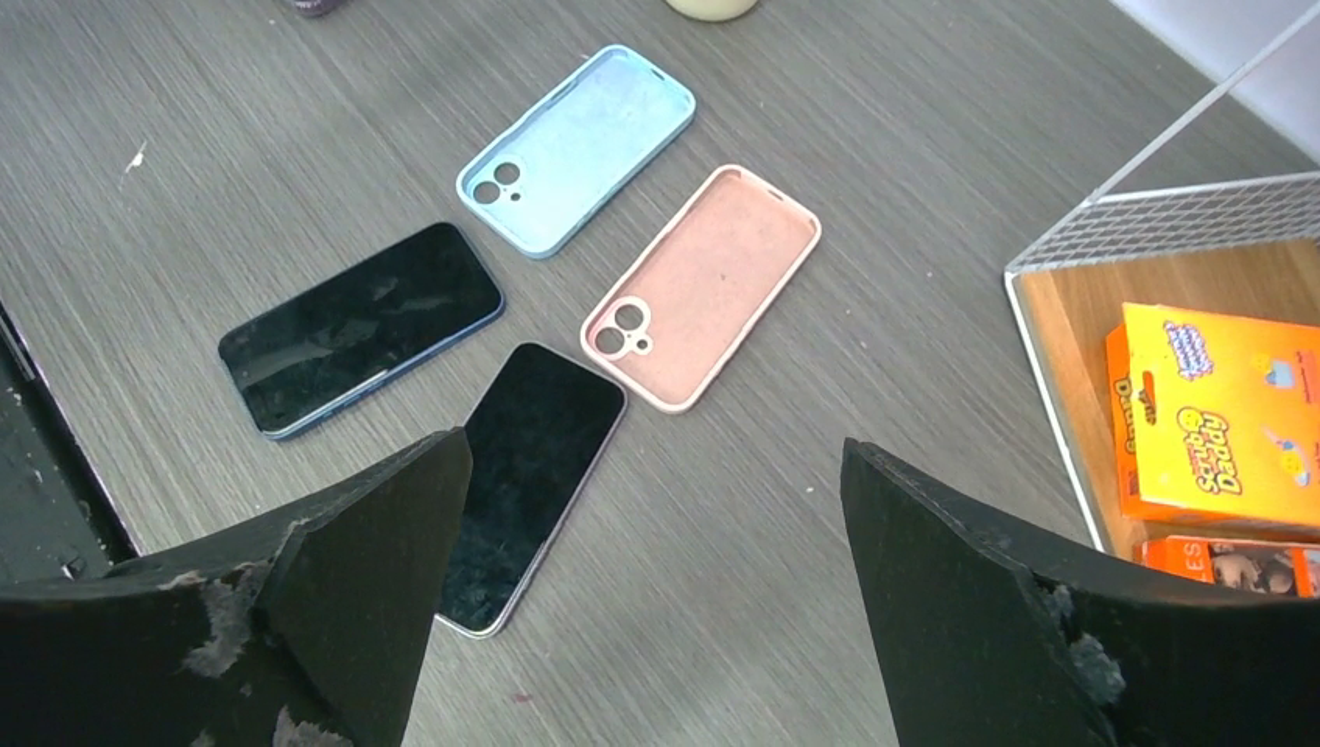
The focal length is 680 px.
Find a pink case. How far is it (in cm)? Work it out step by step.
Location: (712, 271)
Opposite edges: (650, 245), (753, 326)
Apparent span = √((753 − 650)² + (326 − 245)²) = 131 px
True span ≈ 7.7 cm
Depth = focal length × true span ÷ apparent span = 680 × 7.7 ÷ 131 = 40.0 cm
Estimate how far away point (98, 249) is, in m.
0.389
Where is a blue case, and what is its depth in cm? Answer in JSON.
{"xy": [551, 170], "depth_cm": 41.3}
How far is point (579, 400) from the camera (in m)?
0.363
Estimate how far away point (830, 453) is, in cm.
36.6
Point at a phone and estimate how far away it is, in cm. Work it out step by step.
Location: (341, 338)
Opposite edges: (239, 395), (481, 266)
Apparent span = √((481 − 239)² + (395 − 266)²) = 274 px
True span ≈ 14.6 cm
Depth = focal length × true span ÷ apparent span = 680 × 14.6 ÷ 274 = 36.2 cm
